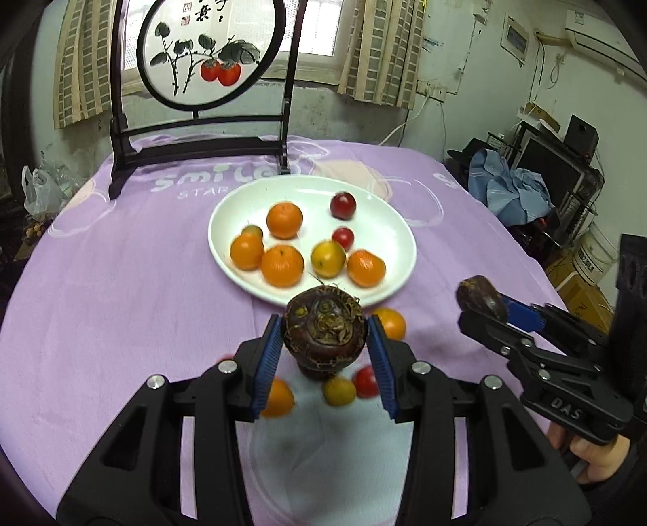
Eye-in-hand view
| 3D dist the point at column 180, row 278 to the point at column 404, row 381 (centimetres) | 25 |
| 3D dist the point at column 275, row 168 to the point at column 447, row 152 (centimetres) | 118 |
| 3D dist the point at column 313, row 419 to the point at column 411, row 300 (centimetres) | 17 |
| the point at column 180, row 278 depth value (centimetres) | 24 |
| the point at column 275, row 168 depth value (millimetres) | 455 |
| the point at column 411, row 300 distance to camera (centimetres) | 27 |
